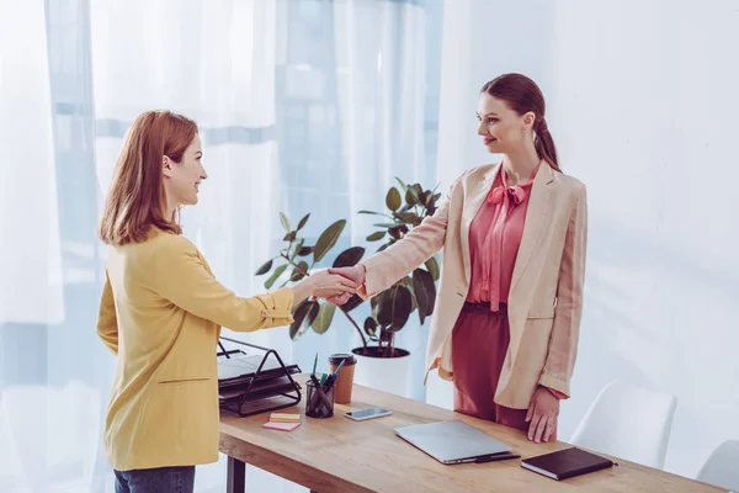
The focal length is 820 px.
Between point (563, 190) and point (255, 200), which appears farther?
point (255, 200)

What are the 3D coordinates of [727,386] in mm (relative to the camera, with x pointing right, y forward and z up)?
(1345, 3100, -525)

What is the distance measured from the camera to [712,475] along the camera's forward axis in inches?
90.3

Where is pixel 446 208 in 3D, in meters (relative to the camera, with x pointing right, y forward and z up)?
(0.22, 2.40, 0.11)

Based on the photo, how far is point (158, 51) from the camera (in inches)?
122

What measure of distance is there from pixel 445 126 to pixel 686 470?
1938mm

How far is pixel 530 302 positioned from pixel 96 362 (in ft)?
5.64

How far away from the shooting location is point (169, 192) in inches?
73.8

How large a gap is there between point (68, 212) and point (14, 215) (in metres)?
0.19

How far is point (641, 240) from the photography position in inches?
131

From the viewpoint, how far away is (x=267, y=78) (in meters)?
3.46

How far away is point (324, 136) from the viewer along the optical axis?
12.3 feet

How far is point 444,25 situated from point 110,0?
173cm

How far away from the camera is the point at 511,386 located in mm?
2119

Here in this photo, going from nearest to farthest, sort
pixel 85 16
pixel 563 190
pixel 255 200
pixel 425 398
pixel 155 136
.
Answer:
pixel 155 136 < pixel 563 190 < pixel 85 16 < pixel 255 200 < pixel 425 398

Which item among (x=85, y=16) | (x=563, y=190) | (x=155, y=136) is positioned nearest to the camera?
(x=155, y=136)

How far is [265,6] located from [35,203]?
125 centimetres

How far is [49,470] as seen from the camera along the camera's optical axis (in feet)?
9.72

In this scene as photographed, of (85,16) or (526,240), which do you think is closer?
(526,240)

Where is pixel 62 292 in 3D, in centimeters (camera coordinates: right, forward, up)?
(-109, 293, -16)

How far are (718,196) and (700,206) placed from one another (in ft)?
0.26

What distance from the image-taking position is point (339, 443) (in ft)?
6.20

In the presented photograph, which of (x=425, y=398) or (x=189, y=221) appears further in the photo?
(x=425, y=398)
